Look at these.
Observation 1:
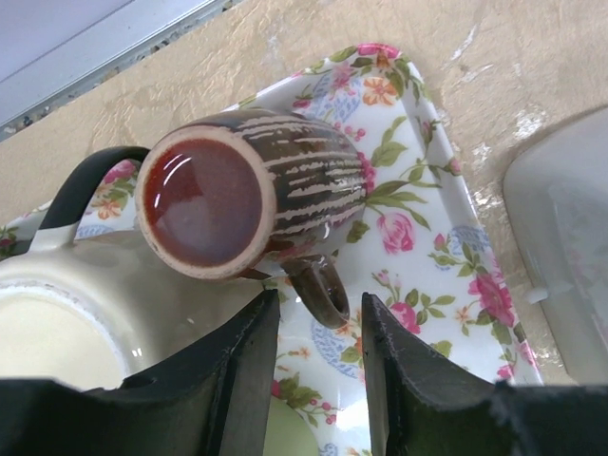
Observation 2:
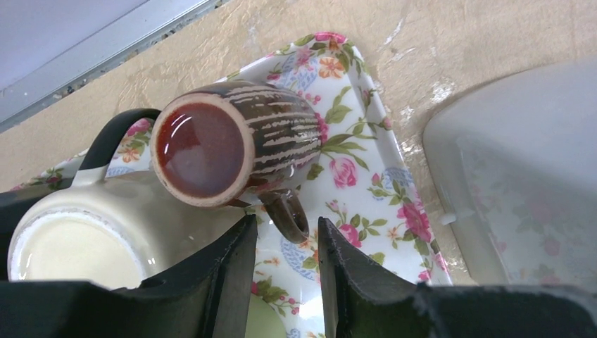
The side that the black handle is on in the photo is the left.
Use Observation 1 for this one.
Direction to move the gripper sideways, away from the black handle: right.
